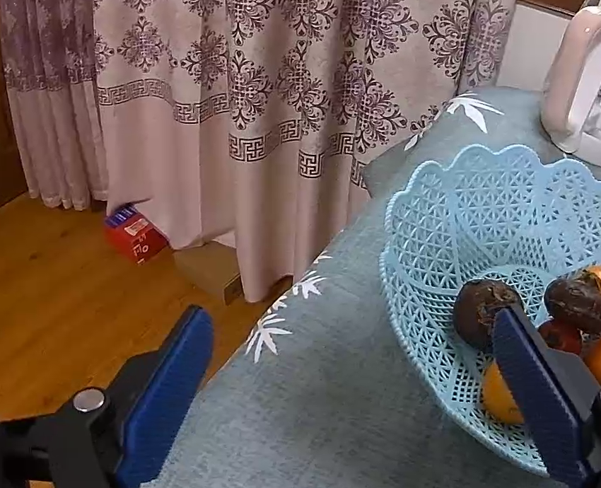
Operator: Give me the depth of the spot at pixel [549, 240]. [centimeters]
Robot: 26.5
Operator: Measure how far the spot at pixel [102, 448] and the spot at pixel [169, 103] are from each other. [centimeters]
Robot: 104.4
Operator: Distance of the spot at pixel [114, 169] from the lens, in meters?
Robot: 1.165
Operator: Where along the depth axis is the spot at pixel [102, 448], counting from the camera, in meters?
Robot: 0.070
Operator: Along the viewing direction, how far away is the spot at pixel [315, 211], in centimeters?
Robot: 86.3
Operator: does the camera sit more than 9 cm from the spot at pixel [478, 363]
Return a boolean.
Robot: true
